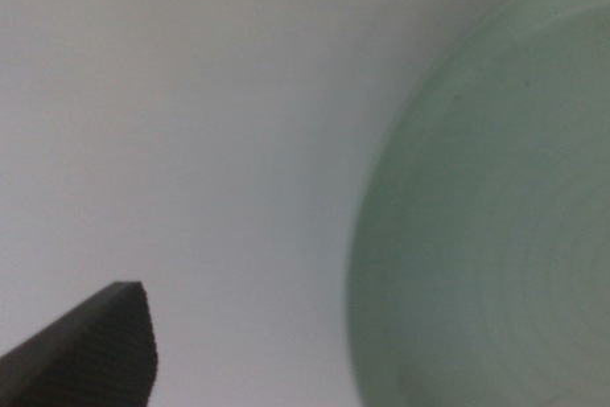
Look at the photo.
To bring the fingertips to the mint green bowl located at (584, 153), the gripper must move three inches right, zero inches up and three inches forward.
